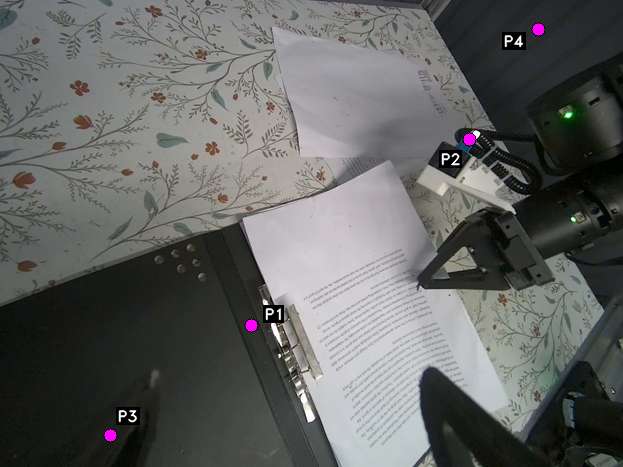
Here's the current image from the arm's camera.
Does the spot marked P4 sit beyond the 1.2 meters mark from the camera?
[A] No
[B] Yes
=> [A] No
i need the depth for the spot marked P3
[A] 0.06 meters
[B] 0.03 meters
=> [A] 0.06 meters
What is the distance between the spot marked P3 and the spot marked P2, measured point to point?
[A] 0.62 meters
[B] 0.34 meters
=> [B] 0.34 meters
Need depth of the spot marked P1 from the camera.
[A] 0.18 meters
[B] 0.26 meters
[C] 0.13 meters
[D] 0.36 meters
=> [B] 0.26 meters
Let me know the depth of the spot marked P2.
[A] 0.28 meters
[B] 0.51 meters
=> [A] 0.28 meters
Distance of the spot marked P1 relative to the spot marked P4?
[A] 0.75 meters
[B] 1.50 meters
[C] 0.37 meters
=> [A] 0.75 meters
